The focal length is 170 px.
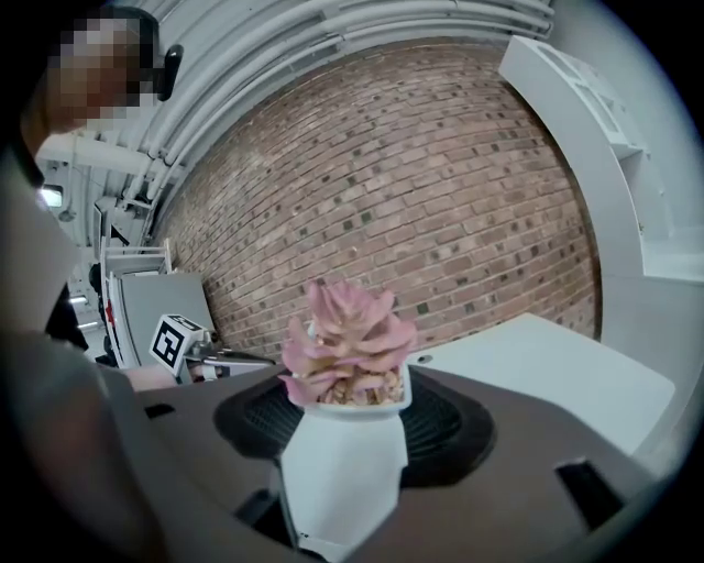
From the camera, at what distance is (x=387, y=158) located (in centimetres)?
58.4

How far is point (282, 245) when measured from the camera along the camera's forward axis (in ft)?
2.408

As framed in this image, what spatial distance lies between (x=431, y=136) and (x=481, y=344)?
84.8 cm

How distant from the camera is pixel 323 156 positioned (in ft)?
2.117

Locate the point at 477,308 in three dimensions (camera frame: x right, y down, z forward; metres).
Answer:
(0.478, 0.098, 0.557)

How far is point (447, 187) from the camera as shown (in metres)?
0.542

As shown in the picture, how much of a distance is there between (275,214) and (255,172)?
33.6 centimetres

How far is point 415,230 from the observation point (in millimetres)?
591

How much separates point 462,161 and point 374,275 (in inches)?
23.73

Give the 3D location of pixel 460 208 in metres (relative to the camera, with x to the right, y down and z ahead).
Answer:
(0.400, -0.287, 0.540)

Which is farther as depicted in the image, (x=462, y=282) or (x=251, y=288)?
(x=251, y=288)

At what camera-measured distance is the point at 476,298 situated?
21.87 inches

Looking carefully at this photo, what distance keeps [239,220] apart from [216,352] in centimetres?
86.0

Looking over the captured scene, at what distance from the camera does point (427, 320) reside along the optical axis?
0.610 m

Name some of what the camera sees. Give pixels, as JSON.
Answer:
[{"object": "petals", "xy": [345, 341]}, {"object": "small white pot", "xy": [341, 462]}]

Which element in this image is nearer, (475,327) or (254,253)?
(475,327)

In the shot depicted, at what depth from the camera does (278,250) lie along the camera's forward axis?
2.429 feet

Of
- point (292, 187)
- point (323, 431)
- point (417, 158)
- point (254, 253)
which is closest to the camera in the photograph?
point (323, 431)
